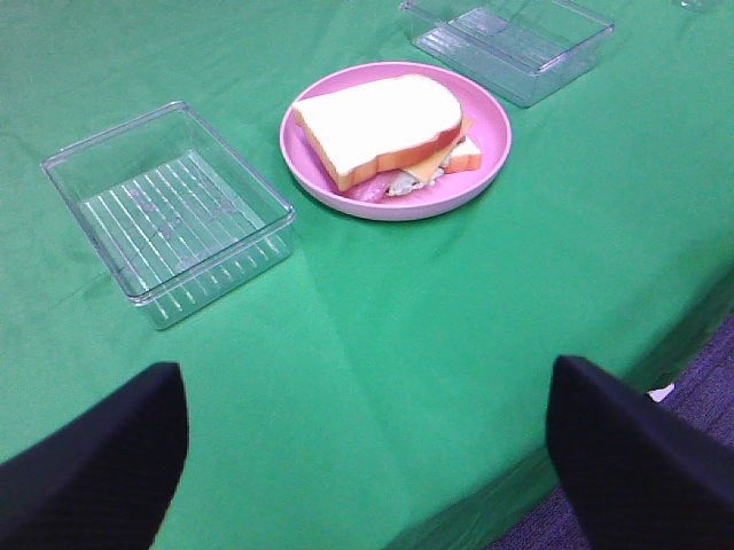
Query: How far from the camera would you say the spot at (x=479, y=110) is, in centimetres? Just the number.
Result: 54.9
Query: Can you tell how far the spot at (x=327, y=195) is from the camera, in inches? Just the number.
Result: 18.4
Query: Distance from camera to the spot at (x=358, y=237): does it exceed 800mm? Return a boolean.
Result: false
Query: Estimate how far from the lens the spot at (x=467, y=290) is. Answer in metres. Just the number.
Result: 0.438
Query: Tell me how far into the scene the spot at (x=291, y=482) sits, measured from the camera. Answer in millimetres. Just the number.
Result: 348
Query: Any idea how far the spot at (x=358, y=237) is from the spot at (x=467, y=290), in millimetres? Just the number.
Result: 102
